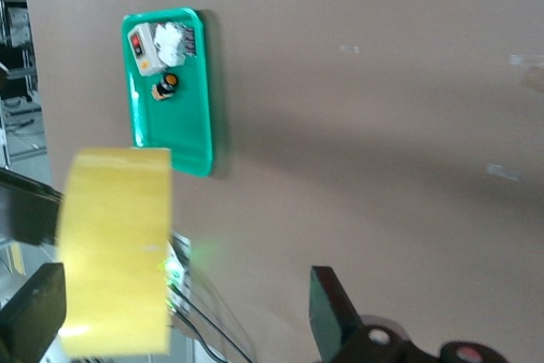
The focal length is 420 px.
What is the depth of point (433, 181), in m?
0.545
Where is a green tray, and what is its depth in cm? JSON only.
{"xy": [177, 124], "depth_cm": 89.8}
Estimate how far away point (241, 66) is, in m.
0.747
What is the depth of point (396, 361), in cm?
9.7
